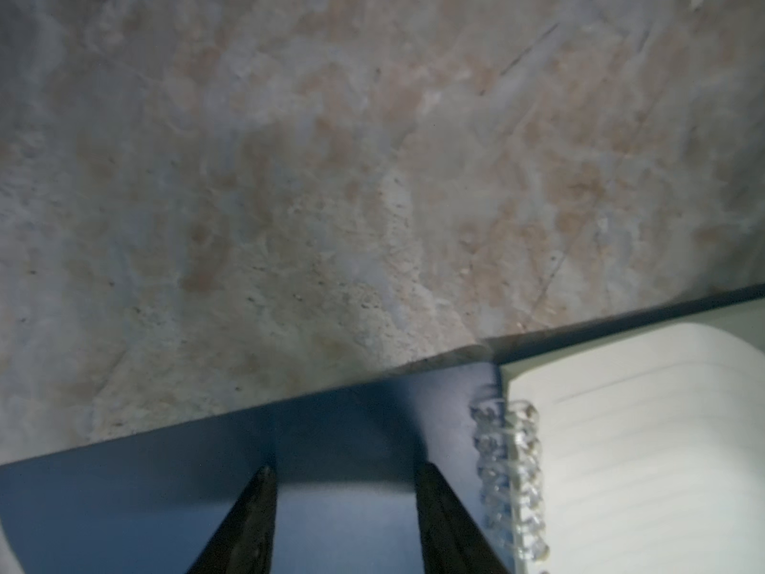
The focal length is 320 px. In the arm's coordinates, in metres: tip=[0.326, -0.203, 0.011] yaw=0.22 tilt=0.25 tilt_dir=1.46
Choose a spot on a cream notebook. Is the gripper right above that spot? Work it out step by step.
Cream notebook: pixel (643, 445)
Going straight down, the gripper lands at: (347, 472)
Gap right in the image ~ 0.094 m
Gap up in the image ~ 0.003 m
Image right, in the arm's axes = (cos(yaw), sin(yaw)) = (cos(0.22), sin(0.22)) = (0.976, 0.218)
Image up, in the arm's axes = (-sin(yaw), cos(yaw)) = (-0.218, 0.976)
Move = gap right * image right + gap up * image up = 0.094 * (0.976, 0.218) + 0.003 * (-0.218, 0.976) = (0.091, 0.023) m
Target = tip + move = (0.326, -0.203) + (0.091, 0.023) = (0.417, -0.180) m
Distance to move = sqrt(0.091**2 + 0.023**2) = 0.094 m
Lined up (within 0.02 m)? 0.094 >= 0.02, so no
